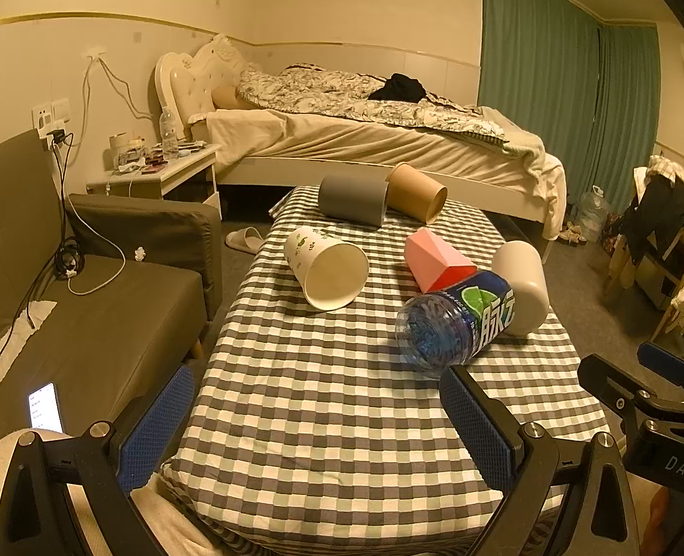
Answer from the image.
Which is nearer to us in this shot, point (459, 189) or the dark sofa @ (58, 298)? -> That would be the dark sofa @ (58, 298).
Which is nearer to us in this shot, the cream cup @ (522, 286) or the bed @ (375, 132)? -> That would be the cream cup.
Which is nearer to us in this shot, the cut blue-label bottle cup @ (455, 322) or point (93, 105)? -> That would be the cut blue-label bottle cup @ (455, 322).
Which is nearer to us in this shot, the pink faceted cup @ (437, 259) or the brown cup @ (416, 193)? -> That would be the pink faceted cup.
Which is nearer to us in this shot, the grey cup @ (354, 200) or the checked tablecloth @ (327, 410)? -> That would be the checked tablecloth.
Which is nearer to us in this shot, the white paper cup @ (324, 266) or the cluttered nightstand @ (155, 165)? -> That would be the white paper cup.
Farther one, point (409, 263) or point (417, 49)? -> Point (417, 49) lies farther out.
